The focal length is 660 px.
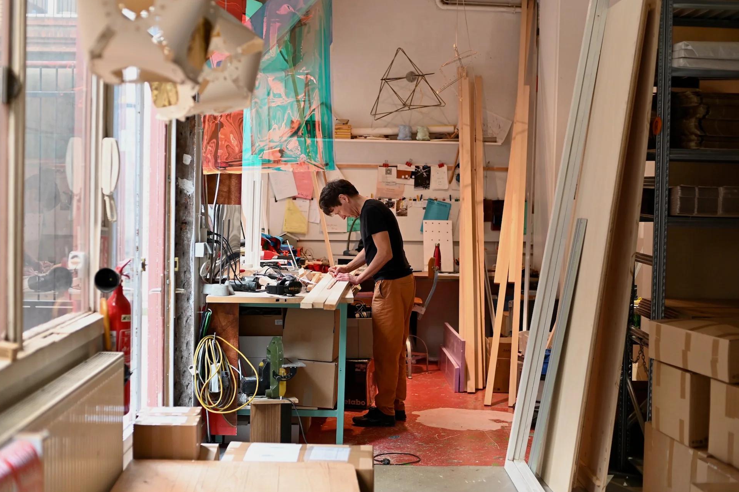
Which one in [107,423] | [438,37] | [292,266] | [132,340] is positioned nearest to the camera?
[107,423]

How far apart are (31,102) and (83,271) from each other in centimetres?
65

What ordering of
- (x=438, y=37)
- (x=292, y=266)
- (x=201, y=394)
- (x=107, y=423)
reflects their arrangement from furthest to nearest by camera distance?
(x=438, y=37) → (x=292, y=266) → (x=201, y=394) → (x=107, y=423)

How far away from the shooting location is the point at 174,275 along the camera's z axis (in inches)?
133

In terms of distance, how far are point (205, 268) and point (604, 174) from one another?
7.05 feet

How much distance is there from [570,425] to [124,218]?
2245 millimetres

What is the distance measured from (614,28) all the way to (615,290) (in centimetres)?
130

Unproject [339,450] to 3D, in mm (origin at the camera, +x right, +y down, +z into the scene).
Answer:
(-99, 684, 2201)

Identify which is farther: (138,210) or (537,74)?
(537,74)

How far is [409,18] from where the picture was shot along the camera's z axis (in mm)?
6169

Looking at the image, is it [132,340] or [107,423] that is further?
[132,340]

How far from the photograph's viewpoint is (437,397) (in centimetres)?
501

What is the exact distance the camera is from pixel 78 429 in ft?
5.47

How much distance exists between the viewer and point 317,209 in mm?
6278

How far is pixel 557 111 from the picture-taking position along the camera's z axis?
5306mm

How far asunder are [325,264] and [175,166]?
2.83m

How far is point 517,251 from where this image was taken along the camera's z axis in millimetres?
5226

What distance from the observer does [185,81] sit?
43.3 inches

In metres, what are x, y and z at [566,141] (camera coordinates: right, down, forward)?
(1.02, -0.55, 3.41)

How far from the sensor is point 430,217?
625cm

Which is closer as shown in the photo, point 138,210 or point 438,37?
point 138,210

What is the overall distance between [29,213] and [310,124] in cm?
184

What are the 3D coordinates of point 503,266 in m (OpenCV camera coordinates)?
(1.08, 0.17, 5.32)
